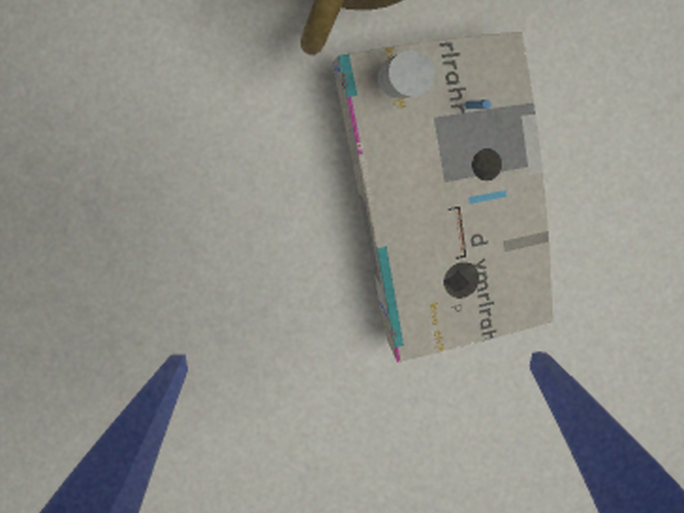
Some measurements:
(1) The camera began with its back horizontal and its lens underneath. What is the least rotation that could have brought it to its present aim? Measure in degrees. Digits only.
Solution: 17
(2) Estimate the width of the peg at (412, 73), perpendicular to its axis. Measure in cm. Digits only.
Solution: 2.0
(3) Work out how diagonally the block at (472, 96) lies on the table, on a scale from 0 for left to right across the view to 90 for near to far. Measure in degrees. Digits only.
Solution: 79
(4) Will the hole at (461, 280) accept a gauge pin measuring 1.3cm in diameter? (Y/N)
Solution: Y.
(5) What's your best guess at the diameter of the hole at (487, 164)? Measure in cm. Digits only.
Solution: 1.6
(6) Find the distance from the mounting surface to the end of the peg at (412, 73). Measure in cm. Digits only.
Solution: 2.7
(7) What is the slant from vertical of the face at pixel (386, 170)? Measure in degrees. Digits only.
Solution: 90
